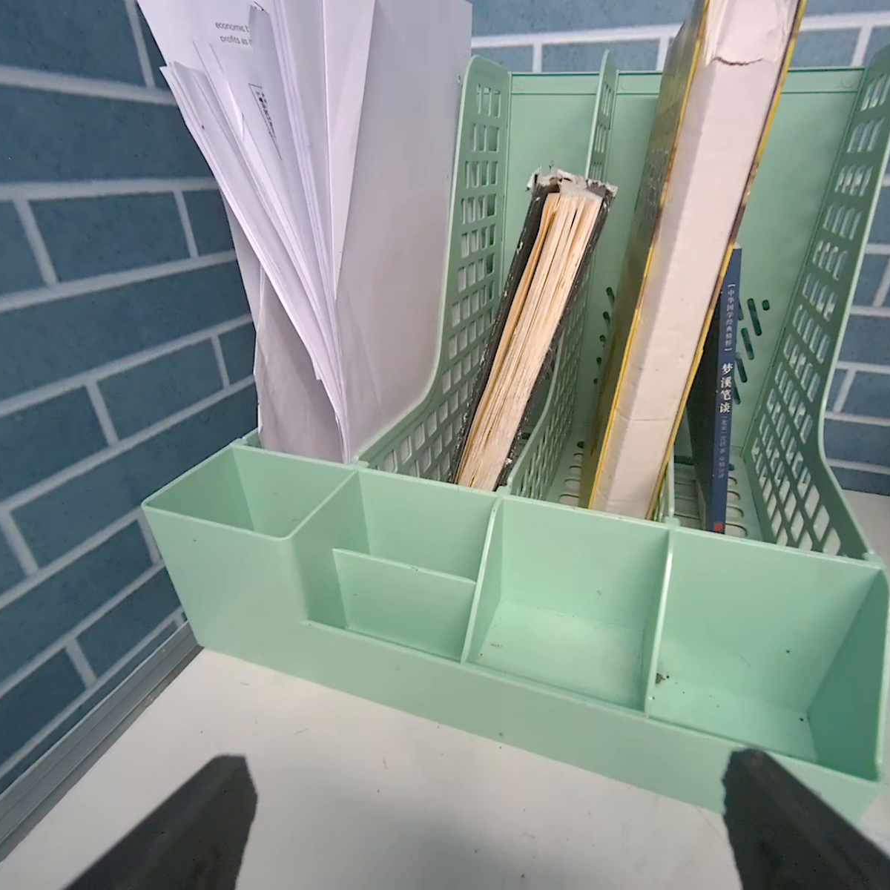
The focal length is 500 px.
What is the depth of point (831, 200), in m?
0.330
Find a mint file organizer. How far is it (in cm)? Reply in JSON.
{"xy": [632, 647], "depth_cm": 24.7}
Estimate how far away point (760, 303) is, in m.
0.380
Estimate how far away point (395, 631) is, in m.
0.260
